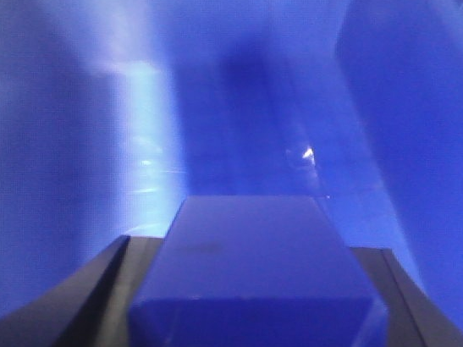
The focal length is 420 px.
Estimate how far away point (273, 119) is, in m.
0.441
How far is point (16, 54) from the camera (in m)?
0.340
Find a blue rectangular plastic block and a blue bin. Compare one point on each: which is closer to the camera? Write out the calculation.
Blue rectangular plastic block: at (256, 300), depth ≈ 6.4 cm
Blue bin: at (376, 107), depth ≈ 41.0 cm
Depths: 6.4 < 41.0
Closer: blue rectangular plastic block
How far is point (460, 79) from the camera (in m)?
0.293
